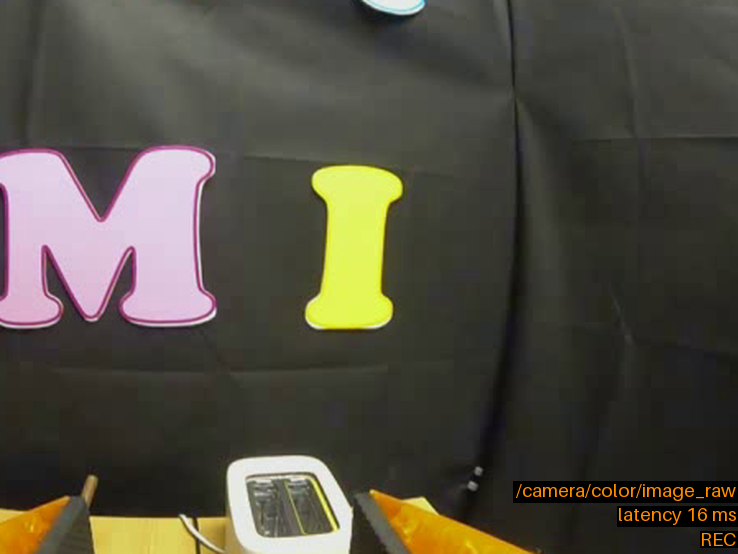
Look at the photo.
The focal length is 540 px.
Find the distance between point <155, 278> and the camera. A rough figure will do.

Approximately 797 millimeters.

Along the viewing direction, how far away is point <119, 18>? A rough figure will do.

Approximately 732 millimeters.

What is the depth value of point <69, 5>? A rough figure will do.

Approximately 690 millimeters.

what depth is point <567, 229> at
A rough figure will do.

Approximately 1007 millimeters.

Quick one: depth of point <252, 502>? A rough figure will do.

Approximately 532 millimeters.

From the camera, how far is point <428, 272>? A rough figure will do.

Approximately 1007 millimeters.

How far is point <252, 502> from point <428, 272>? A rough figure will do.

Approximately 606 millimeters.

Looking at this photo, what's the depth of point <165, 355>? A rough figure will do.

Approximately 811 millimeters.

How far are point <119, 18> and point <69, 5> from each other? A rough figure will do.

Approximately 97 millimeters.

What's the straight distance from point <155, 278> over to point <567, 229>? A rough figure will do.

Approximately 784 millimeters.

